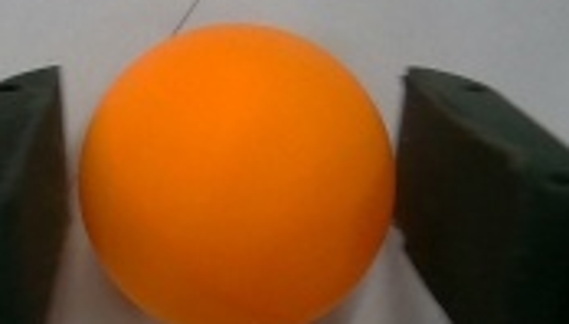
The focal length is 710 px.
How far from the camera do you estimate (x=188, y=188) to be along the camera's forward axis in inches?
3.11

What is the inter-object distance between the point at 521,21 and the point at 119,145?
0.085 meters

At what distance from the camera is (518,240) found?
7.8 cm

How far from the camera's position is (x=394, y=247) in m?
0.117

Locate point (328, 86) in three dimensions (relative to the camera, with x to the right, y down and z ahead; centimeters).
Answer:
(0.5, -0.9, 8.8)

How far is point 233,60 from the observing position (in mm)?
85

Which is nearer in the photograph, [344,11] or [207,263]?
[207,263]

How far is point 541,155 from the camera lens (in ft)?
0.267

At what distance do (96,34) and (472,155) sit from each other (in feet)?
0.213

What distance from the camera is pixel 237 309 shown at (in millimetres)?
83

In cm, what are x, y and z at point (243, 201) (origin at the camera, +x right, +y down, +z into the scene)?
(-0.5, 0.4, 7.9)

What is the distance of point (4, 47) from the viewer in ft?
0.371

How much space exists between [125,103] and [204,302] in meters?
0.026

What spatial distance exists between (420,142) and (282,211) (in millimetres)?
27

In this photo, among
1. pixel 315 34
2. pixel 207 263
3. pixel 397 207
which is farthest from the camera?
pixel 315 34

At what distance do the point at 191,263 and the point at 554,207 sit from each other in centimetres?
3.9

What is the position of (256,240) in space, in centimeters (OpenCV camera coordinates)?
(-0.3, 0.9, 8.0)

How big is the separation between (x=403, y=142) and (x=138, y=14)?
50 millimetres

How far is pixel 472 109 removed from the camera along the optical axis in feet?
0.303

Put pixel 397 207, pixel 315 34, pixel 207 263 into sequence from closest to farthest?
pixel 207 263, pixel 397 207, pixel 315 34

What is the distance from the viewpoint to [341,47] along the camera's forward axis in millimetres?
126

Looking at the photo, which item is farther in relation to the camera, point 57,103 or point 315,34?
point 315,34

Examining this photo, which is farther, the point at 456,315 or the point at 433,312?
the point at 433,312
